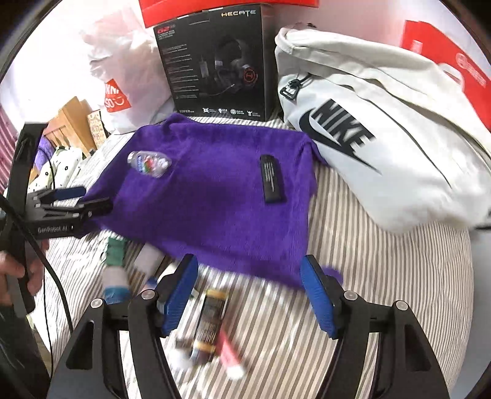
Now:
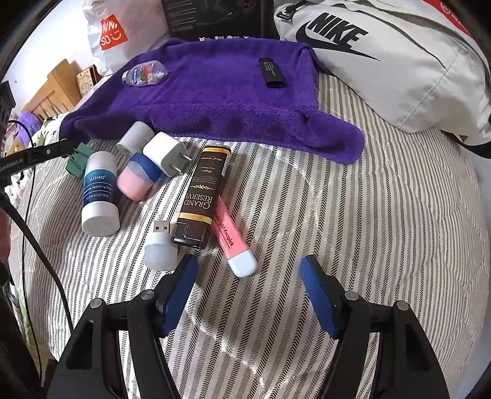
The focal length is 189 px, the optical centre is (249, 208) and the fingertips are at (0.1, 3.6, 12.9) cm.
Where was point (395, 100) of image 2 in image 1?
[390, 214]
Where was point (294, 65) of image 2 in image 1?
[294, 168]
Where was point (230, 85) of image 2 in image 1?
[230, 194]
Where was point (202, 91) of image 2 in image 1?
[204, 197]
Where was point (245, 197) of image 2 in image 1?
[240, 326]
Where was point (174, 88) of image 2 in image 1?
[178, 187]
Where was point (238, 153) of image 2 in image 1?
[235, 287]
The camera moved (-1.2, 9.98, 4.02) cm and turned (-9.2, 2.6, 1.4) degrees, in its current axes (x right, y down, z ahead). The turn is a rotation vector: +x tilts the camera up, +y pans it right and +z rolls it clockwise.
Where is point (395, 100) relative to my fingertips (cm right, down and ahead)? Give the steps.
In image 1: (390, 214)
Lens distortion: too large to triangulate
Depth by eye ≈ 14.3 cm
Right of the camera ≈ 17.0 cm
Down from the camera ≈ -12.6 cm
From the fingertips = (right, down, depth) − fingertips = (17.0, -12.6, 14.3) − (0.1, 3.6, 12.9) = (16.9, -16.2, 1.4) cm
Between the fingers? no
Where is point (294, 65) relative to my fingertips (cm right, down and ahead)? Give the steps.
In image 1: (294, 168)
Lens distortion: too large to triangulate
Depth by eye ≈ 19.7 cm
Right of the camera ≈ 6.1 cm
Down from the camera ≈ -19.4 cm
From the fingertips = (right, down, depth) − fingertips = (6.1, -19.4, 19.7) − (0.1, 3.6, 12.9) = (6.0, -23.0, 6.8) cm
Between the fingers? no
